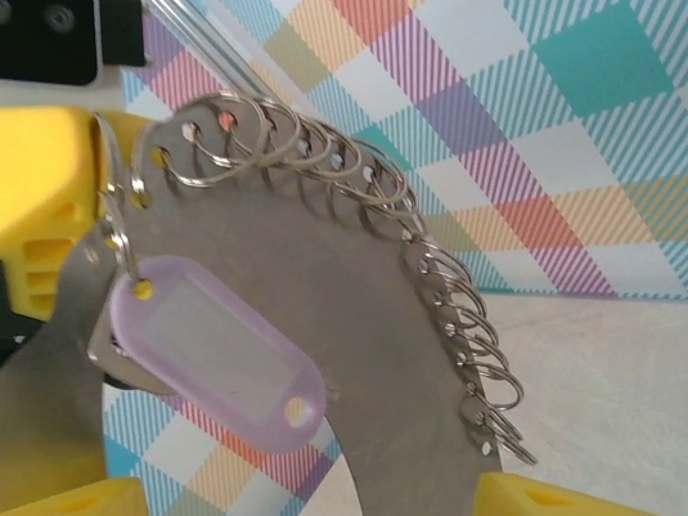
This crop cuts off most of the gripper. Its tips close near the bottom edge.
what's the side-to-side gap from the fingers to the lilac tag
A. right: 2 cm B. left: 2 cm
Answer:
B.
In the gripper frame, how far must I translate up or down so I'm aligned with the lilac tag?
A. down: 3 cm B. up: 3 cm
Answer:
B.
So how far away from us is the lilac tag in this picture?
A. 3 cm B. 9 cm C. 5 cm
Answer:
B.
